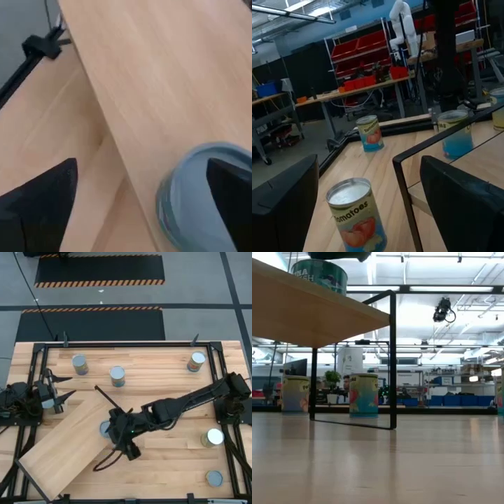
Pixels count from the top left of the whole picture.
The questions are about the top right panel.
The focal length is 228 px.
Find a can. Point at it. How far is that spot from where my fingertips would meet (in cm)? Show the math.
Where the fingertips would meet: at (375, 168), depth ≈ 11.0 cm
Can: at (354, 214), depth ≈ 30.2 cm
Ahead = object depth - fingertip depth = 30.2 - 11.0 = 19.2 cm
Right of the fingertips ≈ -1.0 cm
Down from the fingertips ≈ 9.6 cm
Straight-line distance = √(ahead² + right² + down²) = √(19.2² + (-1.0)² + 9.6²) = 21.5 cm
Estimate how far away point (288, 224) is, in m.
0.067
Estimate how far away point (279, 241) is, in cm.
6.1
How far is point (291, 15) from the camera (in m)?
4.540
